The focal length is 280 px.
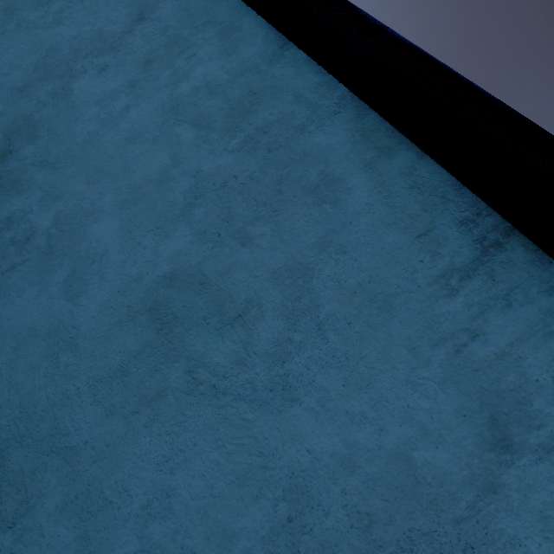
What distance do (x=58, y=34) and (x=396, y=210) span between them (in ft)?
7.29

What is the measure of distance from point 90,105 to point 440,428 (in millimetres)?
1990

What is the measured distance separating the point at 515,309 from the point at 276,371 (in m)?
0.73

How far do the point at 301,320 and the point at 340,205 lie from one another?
446 mm

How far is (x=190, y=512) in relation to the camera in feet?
2.51

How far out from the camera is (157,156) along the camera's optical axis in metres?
1.22

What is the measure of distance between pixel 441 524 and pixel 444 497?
59mm

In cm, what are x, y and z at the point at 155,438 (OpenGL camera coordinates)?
(-37, -49, -84)

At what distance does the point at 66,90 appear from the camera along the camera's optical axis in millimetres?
1465

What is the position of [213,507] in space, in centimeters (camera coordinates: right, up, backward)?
(-17, -63, -76)

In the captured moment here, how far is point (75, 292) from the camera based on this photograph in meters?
1.05

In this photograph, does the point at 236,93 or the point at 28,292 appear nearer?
the point at 28,292

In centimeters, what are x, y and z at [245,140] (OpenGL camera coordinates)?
(-13, 58, -118)

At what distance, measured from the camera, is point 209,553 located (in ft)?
2.39

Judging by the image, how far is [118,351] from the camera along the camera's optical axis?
0.95 meters

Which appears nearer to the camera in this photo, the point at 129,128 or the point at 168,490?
the point at 168,490

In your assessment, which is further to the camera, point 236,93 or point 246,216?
point 236,93

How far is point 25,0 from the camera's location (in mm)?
1848

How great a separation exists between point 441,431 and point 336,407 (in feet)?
0.92

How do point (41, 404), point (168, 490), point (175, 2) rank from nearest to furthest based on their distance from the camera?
point (168, 490) → point (41, 404) → point (175, 2)

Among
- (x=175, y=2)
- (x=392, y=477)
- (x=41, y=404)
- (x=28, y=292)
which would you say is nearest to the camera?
(x=392, y=477)

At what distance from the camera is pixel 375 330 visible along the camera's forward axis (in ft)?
2.80

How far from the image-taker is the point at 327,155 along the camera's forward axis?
43.0 inches
